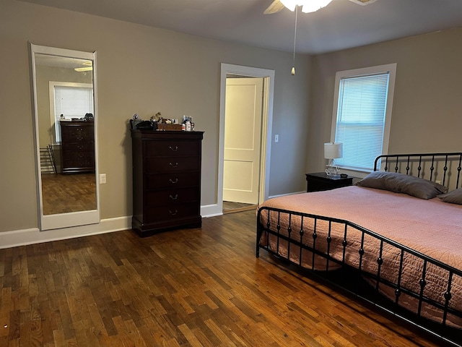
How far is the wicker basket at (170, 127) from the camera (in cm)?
393.4
